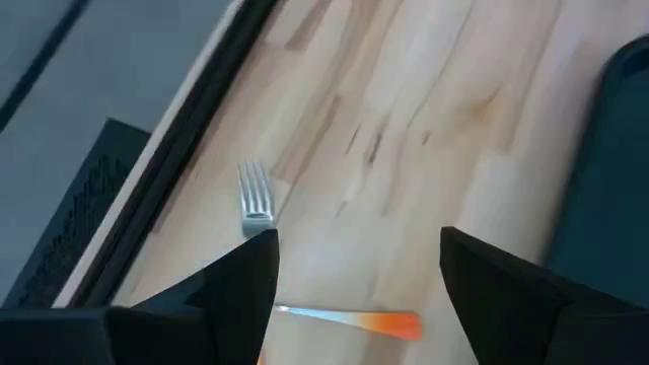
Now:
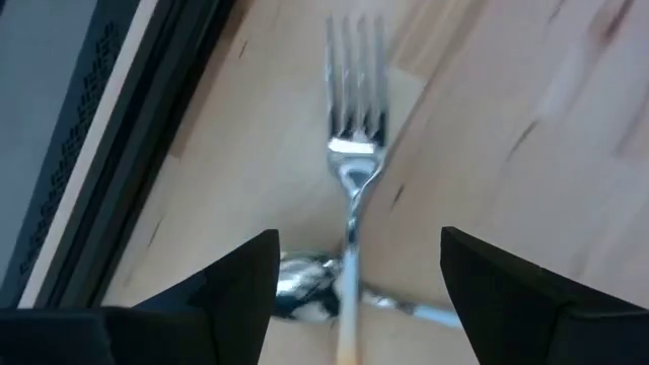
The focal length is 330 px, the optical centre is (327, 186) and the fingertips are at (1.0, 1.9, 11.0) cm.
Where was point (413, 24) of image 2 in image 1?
[283, 158]
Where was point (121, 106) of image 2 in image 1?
[129, 203]
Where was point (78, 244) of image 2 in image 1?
[89, 287]
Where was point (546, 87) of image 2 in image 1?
[348, 185]
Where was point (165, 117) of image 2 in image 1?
[151, 211]
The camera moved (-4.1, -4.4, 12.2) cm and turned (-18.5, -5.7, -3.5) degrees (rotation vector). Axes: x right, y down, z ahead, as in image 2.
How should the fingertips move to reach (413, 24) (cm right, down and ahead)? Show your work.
In image 1: (283, 158)
Lens distortion: small
Without the rotation = (283, 158) rotated by (18.5, 5.7, 3.5) degrees = (319, 42)
Parallax in x = 319 - 413 = -94 px
Pixels from centre = 319 - 327 = -8 px
Depth = (focal length · move right - pixels from centre · move ahead) / parallax = (330 · (-4.1) - (-8) · 12.2) / (-94) = (-1353 - (-97.6)) / (-94) = -1255.4 / (-94) = 13.4 cm
Right of the camera = (x - centre x) · depth / focal length = (413 - 327) · 13.4 / 330 = 3.5 cm
Down from the camera = (y - centre y) · depth / focal length = (24 - 186) · 13.4 / 330 = -6.6 cm
Offset = (right, down, depth) - fingertips = (3.5, -6.6, 13.4) - (1.0, 1.9, 11.0) = (2.5, -8.5, 2.4) cm
Between the fingers? no
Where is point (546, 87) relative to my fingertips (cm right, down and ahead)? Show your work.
In image 1: (348, 185)
Lens distortion: small
Without the rotation = (348, 185) rotated by (18.5, 5.7, 3.5) degrees = (387, 76)
Parallax in x = 387 - 546 = -159 px
Pixels from centre = 387 - 327 = 60 px
Depth = (focal length · move right - pixels from centre · move ahead) / parallax = (330 · (-4.1) - 60 · 12.2) / (-159) = (-1353 - 732) / (-159) = -2085 / (-159) = 13.1 cm
Right of the camera = (x - centre x) · depth / focal length = (546 - 327) · 13.1 / 330 = 8.7 cm
Down from the camera = (y - centre y) · depth / focal length = (87 - 186) · 13.1 / 330 = -3.9 cm
Offset = (right, down, depth) - fingertips = (8.7, -3.9, 13.1) - (1.0, 1.9, 11.0) = (7.7, -5.8, 2.1) cm
Between the fingers? no
